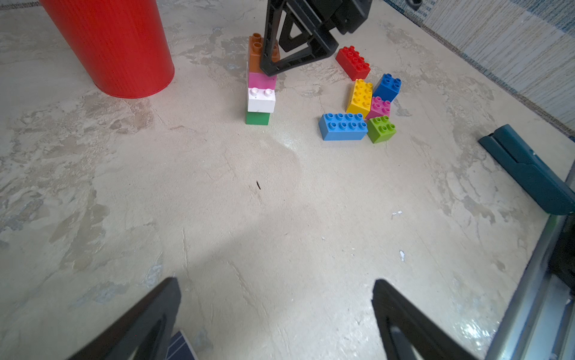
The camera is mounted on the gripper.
In the photo, the blue brick at pixel 340,126 is found to the right of the gripper.
To line the gripper up with the pink brick at pixel 258,80, it should move 1.0 inches left and 2.9 inches up.
The depth of the pink brick at pixel 258,80 is 9.8 inches.
The forward distance from the fingertips along the gripper's pointing direction to the blue brick at pixel 340,126 is 8.8 inches.
